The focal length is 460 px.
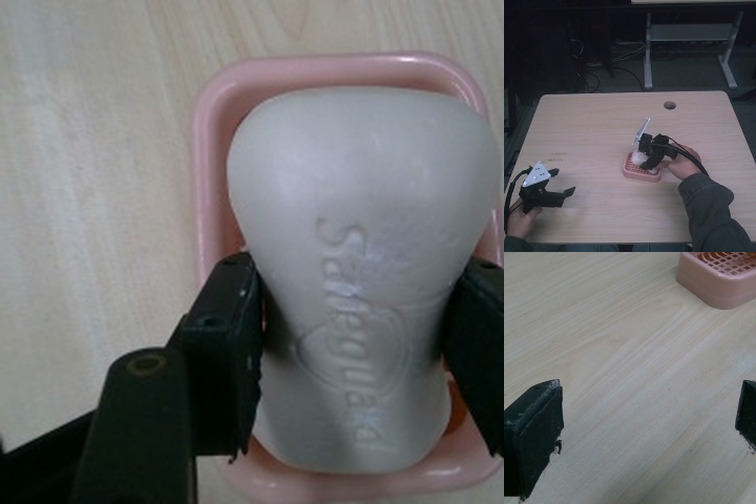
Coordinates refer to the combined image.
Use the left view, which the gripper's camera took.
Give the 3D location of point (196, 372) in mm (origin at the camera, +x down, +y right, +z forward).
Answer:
(19, -8, 73)

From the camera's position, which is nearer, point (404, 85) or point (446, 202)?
point (446, 202)

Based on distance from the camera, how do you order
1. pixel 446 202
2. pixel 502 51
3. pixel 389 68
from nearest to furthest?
pixel 446 202 < pixel 389 68 < pixel 502 51

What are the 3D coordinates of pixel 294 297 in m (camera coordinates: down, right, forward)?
(0.008, 0.008, 0.085)

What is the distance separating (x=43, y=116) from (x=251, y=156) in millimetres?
114

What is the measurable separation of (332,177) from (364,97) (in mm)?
18

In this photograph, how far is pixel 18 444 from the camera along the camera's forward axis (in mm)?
161

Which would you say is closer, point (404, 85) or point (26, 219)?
point (404, 85)

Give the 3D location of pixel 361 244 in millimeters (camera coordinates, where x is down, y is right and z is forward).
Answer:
(-1, 19, 78)

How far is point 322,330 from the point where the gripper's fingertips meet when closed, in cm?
2.8

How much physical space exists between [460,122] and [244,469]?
9.0cm

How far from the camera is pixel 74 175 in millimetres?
166

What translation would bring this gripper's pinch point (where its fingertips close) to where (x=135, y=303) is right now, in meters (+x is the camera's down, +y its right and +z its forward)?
(0.011, -0.062, 0.050)

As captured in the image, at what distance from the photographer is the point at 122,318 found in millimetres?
161

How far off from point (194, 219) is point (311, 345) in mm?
86

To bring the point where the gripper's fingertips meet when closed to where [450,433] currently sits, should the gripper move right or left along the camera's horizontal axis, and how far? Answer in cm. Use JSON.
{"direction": "right", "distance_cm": 3.1}

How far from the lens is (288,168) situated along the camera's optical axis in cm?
7.9

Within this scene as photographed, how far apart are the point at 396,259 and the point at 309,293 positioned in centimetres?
1.7

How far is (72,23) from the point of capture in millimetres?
170

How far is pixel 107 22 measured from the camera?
0.17 metres

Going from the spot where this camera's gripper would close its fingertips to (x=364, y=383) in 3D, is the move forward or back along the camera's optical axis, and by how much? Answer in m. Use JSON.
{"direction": "back", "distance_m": 0.024}

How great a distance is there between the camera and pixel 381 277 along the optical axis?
80 mm

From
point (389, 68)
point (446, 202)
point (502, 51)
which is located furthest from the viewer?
point (502, 51)

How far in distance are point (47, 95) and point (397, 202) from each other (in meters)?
0.14

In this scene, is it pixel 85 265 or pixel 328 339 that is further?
pixel 85 265

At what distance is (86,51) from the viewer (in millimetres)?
169

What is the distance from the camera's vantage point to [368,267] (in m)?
0.08
